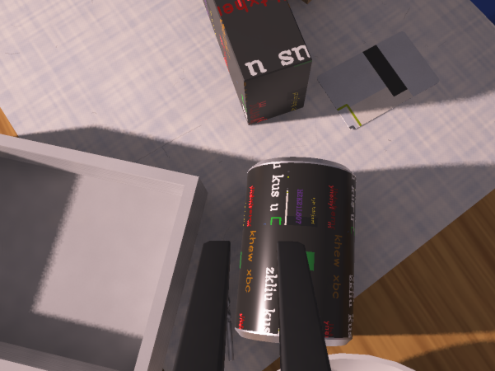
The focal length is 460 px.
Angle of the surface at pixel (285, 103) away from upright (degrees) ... 0
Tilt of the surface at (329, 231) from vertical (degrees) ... 64
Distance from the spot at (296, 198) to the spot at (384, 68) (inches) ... 6.4
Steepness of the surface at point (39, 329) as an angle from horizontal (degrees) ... 0
